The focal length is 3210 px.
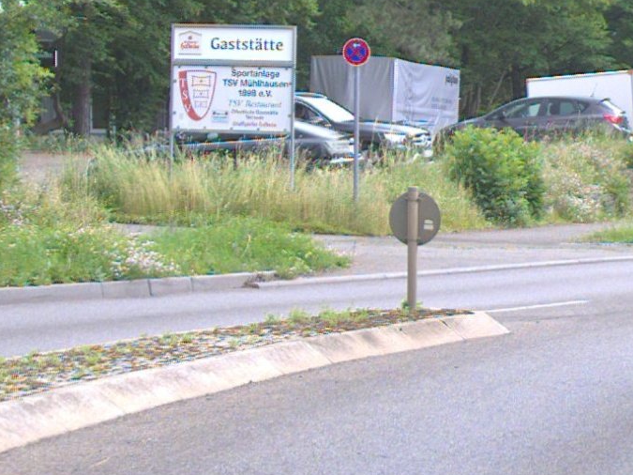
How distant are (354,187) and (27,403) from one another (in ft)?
113

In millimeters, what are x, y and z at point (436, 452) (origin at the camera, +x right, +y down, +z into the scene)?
(583, 1037, 15576)

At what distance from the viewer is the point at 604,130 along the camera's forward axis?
69.0 metres

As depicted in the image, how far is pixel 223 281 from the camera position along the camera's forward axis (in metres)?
30.8

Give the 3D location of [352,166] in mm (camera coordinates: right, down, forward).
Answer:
(562, -1116, 51309)

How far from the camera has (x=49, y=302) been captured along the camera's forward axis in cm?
2741

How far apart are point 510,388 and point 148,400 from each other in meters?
3.42

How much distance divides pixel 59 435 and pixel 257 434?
1322mm

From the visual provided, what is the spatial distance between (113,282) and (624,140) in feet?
116

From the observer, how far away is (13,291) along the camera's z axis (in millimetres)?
26846

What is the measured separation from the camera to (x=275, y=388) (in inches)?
737

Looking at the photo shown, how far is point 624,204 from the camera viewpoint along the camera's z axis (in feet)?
192

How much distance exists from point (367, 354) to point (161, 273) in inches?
347

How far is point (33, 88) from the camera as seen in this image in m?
39.7

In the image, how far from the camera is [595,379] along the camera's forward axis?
67.8 ft

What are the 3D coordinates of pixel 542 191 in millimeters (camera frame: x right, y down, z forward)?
(3834, -760, 54412)

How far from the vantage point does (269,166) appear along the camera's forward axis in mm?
51068

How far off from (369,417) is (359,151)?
34.5 metres
